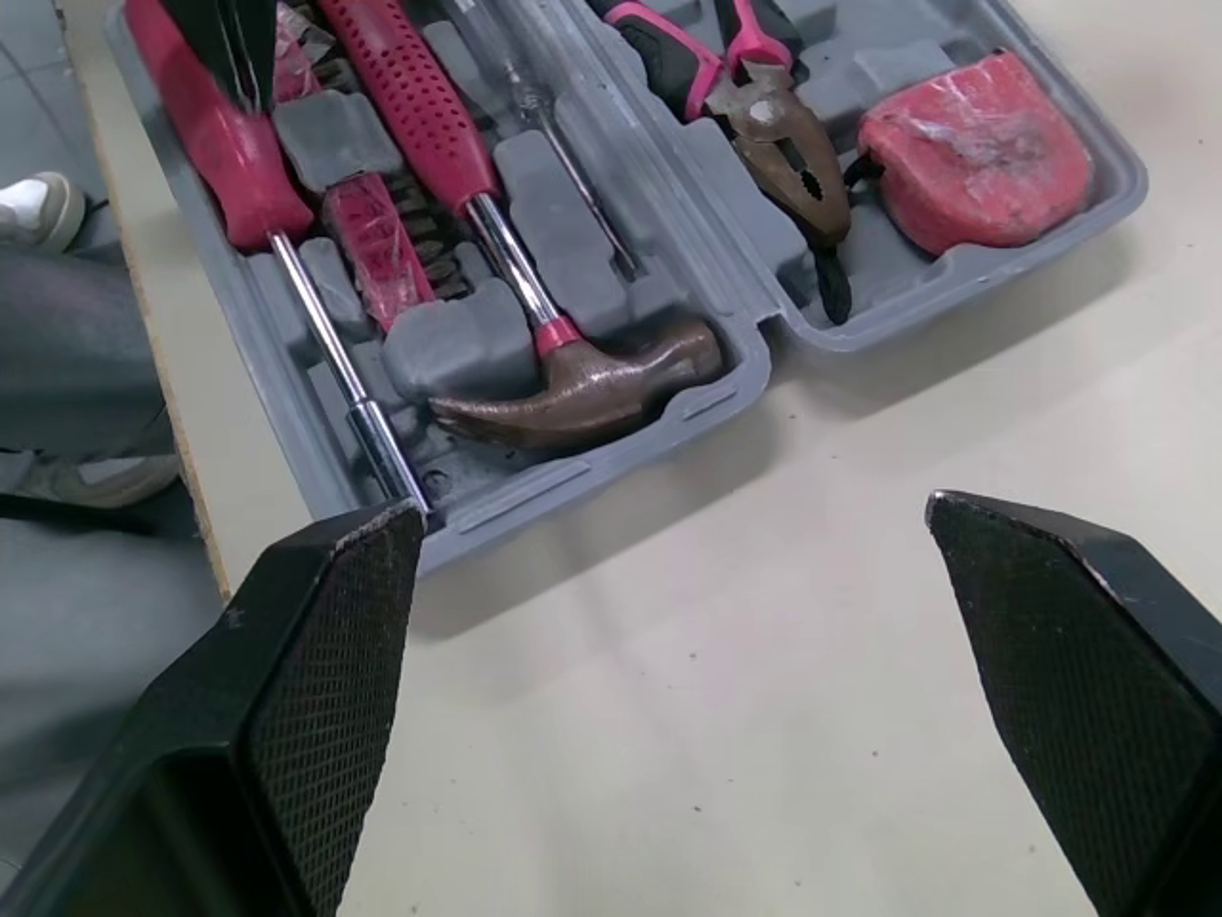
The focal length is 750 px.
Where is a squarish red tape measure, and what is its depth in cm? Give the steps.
Pixel: (974, 153)
Edges: (887, 204), (1064, 118)
Span in pixels = √((1064 - 887)² + (204 - 118)²) = 197 px
True span ≈ 5.7 cm
Distance = focal length × true span / span in pixels = 750 × 5.7 / 197 = 21.7 cm
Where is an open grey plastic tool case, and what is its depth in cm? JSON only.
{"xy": [459, 348], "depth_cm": 18.7}
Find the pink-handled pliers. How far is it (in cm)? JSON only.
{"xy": [762, 115], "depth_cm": 21.3}
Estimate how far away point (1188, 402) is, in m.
0.199
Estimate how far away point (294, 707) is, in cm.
6.2
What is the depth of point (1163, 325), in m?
0.206
